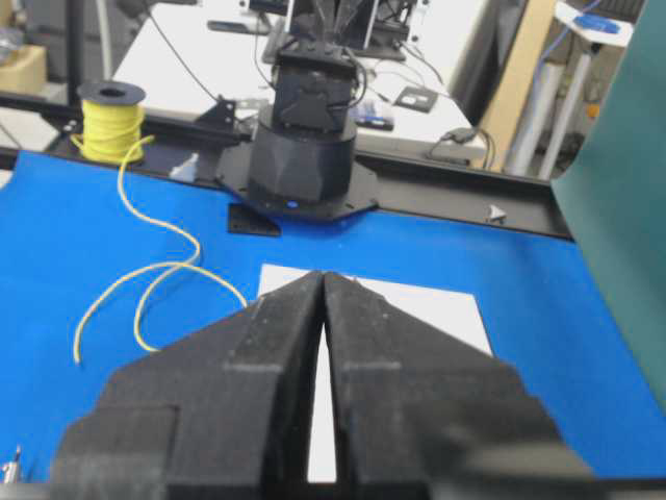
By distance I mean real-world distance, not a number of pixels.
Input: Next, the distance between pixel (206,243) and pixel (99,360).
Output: 0.206 m.
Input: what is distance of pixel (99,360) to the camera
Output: 0.518 m.
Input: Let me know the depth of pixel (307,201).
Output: 0.727 m.
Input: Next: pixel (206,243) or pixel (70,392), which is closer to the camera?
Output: Pixel (70,392).
